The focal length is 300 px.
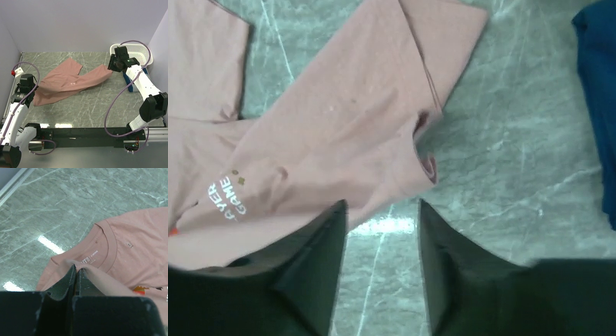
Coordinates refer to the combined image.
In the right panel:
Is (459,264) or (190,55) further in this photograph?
(190,55)

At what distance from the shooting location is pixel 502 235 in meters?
0.326

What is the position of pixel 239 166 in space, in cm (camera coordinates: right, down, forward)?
(-19.9, -0.2, 39.2)

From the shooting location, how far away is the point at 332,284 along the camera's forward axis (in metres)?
0.115

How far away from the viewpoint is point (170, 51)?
0.392m

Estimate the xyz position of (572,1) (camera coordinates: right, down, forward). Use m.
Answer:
(0.167, -0.155, 0.278)

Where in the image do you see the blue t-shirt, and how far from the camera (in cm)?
(605, 103), 26.8 cm

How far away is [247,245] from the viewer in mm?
360

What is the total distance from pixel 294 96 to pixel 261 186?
125 mm

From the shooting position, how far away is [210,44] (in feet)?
1.234

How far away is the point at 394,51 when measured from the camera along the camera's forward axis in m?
0.323

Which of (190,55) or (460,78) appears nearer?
(460,78)

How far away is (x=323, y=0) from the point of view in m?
0.334

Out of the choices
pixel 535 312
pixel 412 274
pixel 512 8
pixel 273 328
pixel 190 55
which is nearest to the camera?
pixel 535 312

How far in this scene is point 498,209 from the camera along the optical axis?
323 mm

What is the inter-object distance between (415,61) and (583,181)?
21.0 centimetres

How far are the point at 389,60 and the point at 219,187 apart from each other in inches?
11.02

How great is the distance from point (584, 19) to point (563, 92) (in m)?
0.064
